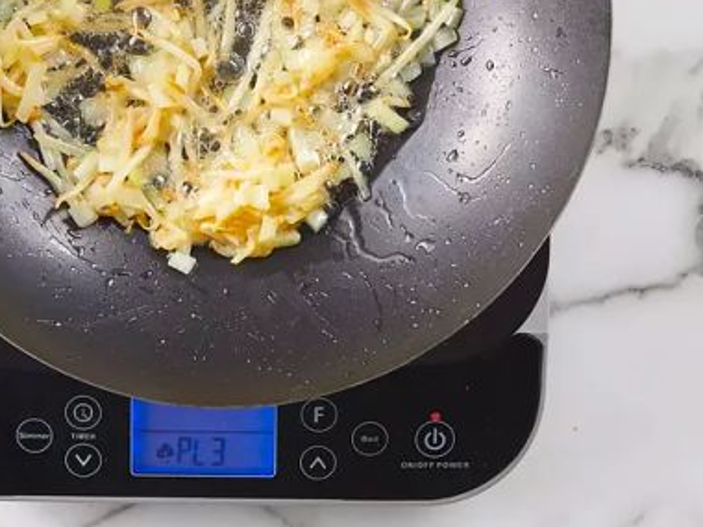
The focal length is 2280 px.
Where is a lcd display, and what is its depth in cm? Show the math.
Pixel: (202, 441)
Opposite edges: (130, 439), (276, 444)
Size in the image = sqrt((276 - 130)^2 + (444 - 439)^2) = 146 px
Actual size ≈ 6.6 cm
Depth = focal length * actual size / size in the image = 2280 * 6.6 / 146 = 103.1 cm
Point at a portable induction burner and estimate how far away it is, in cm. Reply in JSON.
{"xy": [178, 448], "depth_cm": 103.1}
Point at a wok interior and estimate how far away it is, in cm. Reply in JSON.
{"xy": [417, 187], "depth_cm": 101.7}
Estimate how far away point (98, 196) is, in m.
1.005
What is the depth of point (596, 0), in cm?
97.0
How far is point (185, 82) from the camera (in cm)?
100.9
